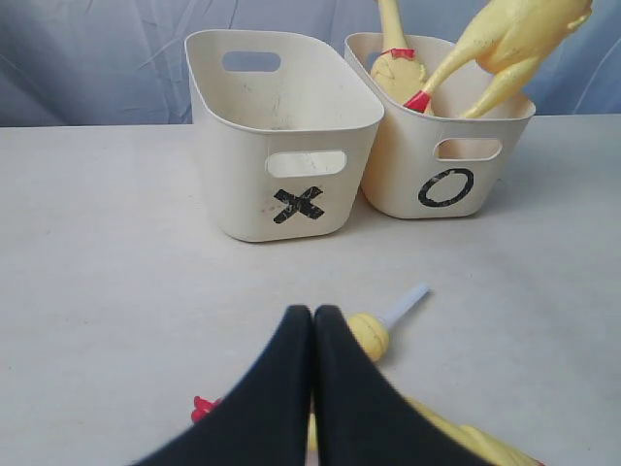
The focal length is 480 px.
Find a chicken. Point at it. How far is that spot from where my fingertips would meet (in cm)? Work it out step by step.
Where the fingertips would meet: at (316, 338), depth ≈ 12.0 cm
Chicken: at (511, 34), depth ≈ 46.5 cm
Forward = object depth - fingertip depth = 46.5 - 12.0 = 34.5 cm
Right of the fingertips ≈ 19.4 cm
Down from the fingertips ≈ -20.2 cm
Straight-line distance = √(forward² + right² + down²) = √(34.5² + 19.4² + (-20.2)²) = 44.4 cm
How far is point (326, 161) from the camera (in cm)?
63.6
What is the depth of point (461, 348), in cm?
44.6
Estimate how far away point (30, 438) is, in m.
0.333
